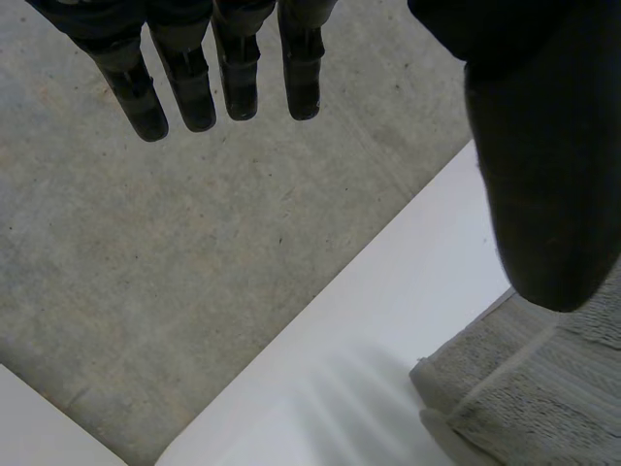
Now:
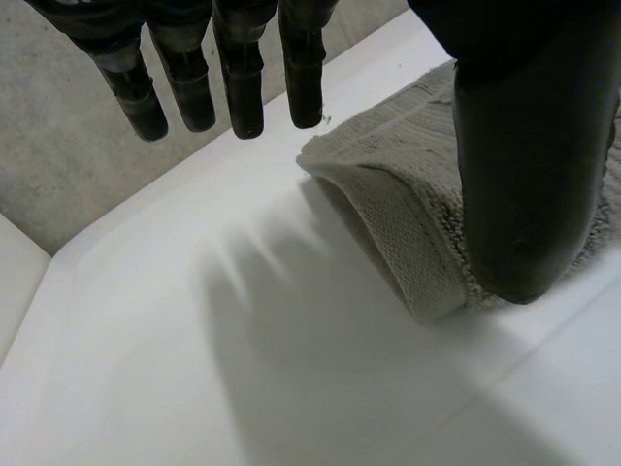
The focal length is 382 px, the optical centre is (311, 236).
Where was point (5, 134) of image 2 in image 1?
[102, 359]
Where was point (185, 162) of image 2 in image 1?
[267, 351]
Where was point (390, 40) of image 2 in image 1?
[451, 196]
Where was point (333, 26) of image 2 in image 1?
[388, 189]
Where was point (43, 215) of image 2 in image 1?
[135, 431]
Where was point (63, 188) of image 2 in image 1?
[153, 400]
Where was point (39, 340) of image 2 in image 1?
out of view
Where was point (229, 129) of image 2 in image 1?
[305, 308]
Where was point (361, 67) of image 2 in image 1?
[430, 231]
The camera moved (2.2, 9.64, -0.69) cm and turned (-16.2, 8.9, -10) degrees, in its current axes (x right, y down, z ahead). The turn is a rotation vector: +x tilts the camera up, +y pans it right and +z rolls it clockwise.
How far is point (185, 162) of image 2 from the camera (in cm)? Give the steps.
In image 1: (267, 351)
Lens distortion: small
With the camera's turn undone = (267, 351) rotated by (16.2, -8.9, 10) degrees = (198, 228)
Disparity in y = 228 − 162 = 66 px
Pixels from centre = 228 − 236 = -8 px
Depth = (focal length × move down − pixels from centre × move ahead) / disparity = (382 × 9.64 − (-8) × (-0.69)) / 66 = (3682.48 − 5.52) / 66 = 3676.96 / 66 = 55.7 cm
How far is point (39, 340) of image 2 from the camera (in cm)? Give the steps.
In image 1: out of view, so can't triangulate
Depth ≈ 34.4 cm
